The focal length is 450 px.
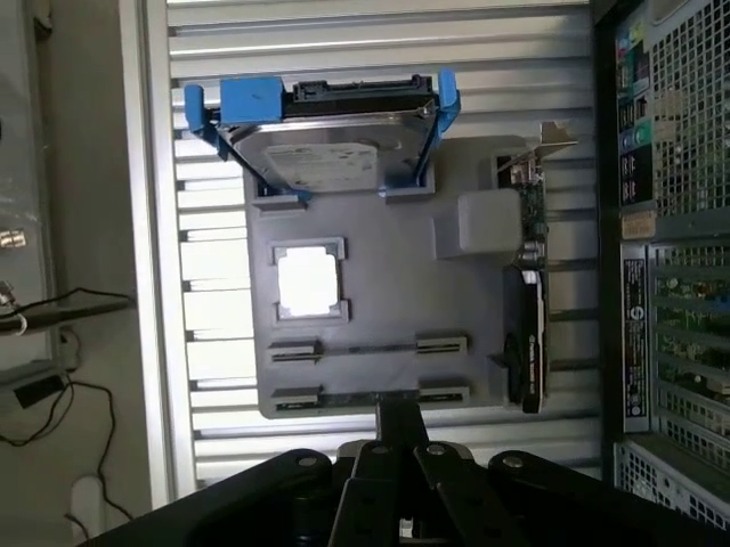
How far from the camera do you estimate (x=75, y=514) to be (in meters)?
1.274

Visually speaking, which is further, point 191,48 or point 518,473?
point 191,48

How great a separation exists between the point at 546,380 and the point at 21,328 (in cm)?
47.3

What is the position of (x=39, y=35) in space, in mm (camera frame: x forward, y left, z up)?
(1213, 886, 664)

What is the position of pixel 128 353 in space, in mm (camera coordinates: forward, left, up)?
(1260, 667, -213)

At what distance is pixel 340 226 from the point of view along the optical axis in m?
0.343

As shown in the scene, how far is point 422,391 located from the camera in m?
0.324

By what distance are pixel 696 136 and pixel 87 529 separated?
162.7cm

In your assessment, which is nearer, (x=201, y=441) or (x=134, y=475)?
(x=201, y=441)

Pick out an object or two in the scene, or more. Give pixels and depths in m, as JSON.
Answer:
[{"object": "card", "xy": [528, 341], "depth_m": 0.273}, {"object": "grey holder", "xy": [388, 298], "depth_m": 0.343}, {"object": "hard drive", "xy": [331, 155], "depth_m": 0.240}, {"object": "CPU", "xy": [308, 282], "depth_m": 0.331}]

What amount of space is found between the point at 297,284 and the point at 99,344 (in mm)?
1180

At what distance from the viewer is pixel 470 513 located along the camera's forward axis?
0.259ft

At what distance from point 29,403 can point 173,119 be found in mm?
1266

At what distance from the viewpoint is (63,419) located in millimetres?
1277

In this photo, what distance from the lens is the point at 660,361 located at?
31.9cm

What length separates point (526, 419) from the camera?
354 millimetres

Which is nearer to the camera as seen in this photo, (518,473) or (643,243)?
(518,473)

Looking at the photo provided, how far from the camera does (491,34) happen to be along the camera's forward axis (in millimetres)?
349
